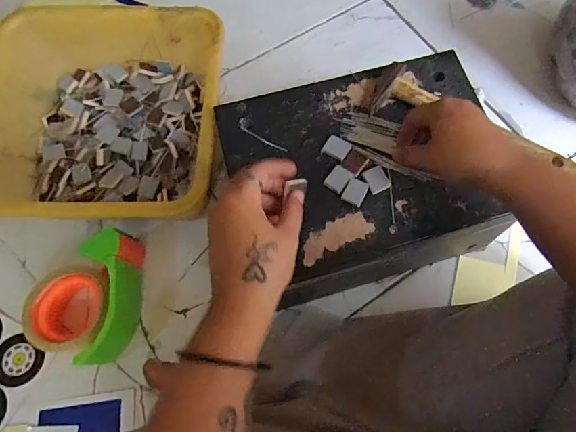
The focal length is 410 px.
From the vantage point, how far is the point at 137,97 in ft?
1.863

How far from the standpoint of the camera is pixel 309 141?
0.417 meters

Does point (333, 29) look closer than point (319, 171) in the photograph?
No

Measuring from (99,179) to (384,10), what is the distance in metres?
0.496

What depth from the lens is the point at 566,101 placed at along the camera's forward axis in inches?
21.19

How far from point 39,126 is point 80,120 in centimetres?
4.9

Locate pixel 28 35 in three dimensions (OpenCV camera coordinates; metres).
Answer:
(-0.307, -0.217, 0.529)

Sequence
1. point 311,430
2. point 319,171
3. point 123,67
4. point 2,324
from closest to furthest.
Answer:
point 311,430 < point 319,171 < point 2,324 < point 123,67

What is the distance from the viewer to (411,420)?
0.349 m

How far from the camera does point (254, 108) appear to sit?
1.461 feet

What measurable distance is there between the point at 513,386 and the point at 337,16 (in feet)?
1.908

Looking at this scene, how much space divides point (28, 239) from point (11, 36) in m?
0.245

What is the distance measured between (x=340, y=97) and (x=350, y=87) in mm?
17

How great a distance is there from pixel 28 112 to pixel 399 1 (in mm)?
565

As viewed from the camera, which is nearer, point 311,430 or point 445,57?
point 311,430

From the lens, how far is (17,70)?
1.737ft

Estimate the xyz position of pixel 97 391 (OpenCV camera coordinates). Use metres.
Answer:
(-0.214, 0.200, 0.497)

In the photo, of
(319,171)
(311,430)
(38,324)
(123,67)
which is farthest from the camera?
(123,67)

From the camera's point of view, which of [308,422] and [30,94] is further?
[30,94]

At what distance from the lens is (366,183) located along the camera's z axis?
0.393 meters

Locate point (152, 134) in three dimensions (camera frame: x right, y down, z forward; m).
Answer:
(-0.173, -0.107, 0.557)

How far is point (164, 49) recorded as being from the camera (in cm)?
56.0

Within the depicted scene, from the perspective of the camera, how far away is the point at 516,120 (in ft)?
1.794
